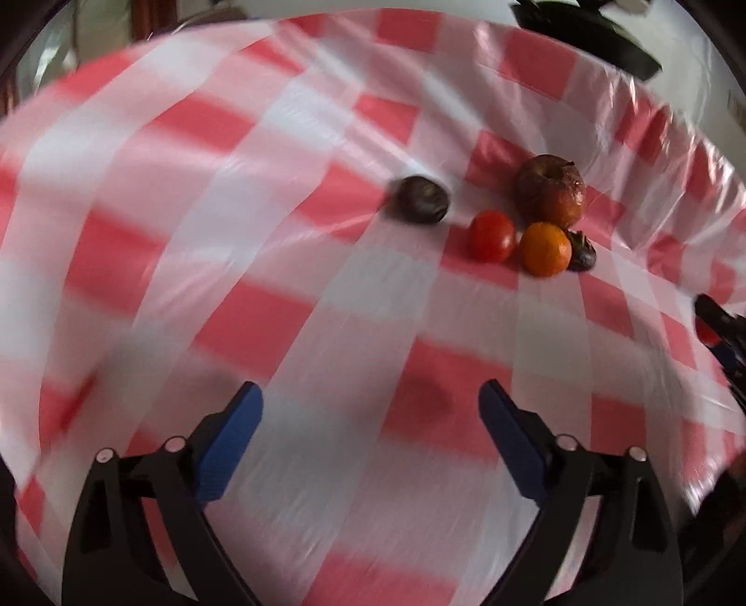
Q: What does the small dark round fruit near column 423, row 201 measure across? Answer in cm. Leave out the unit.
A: 4.0
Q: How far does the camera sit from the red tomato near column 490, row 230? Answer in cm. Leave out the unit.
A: 16.9
